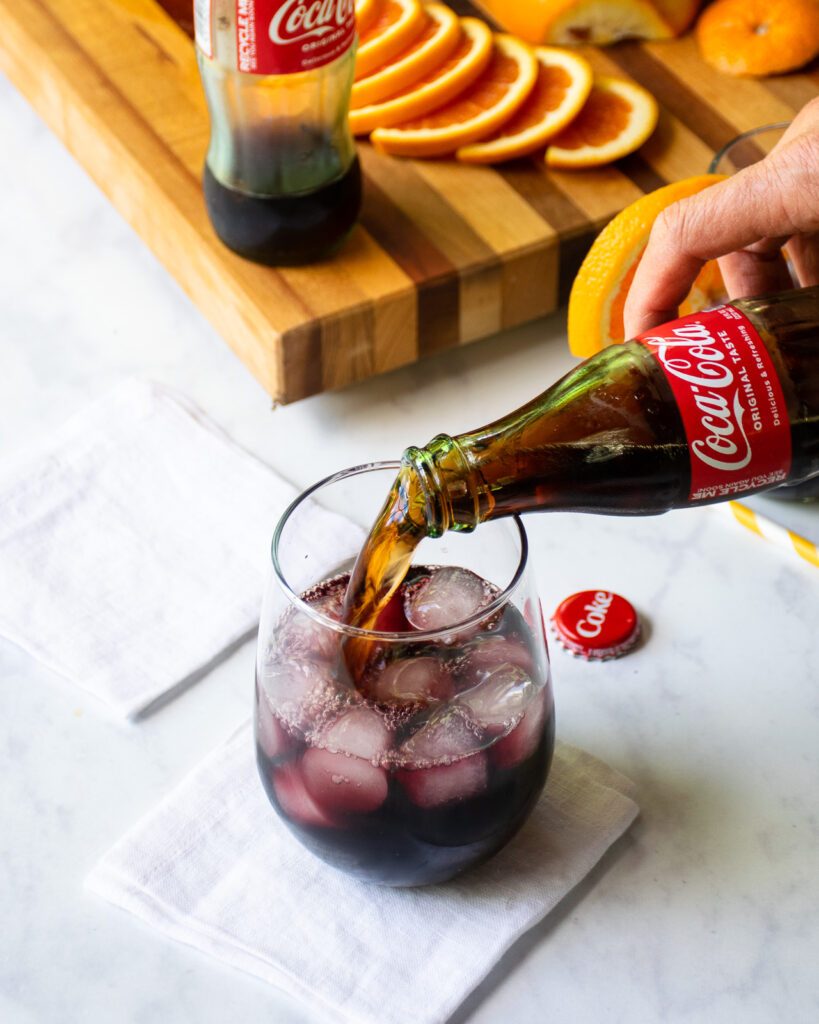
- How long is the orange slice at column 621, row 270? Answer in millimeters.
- 84mm, roughly.
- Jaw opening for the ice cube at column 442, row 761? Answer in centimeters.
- 3.0cm or so.
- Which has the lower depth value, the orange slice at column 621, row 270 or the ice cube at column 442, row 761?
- Closer: the ice cube
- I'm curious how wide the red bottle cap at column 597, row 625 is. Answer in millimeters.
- Looks like 31mm.
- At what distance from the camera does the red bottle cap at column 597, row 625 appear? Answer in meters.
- The depth is 0.746m.
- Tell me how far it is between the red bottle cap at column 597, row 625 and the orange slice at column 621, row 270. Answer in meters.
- Around 0.143m.
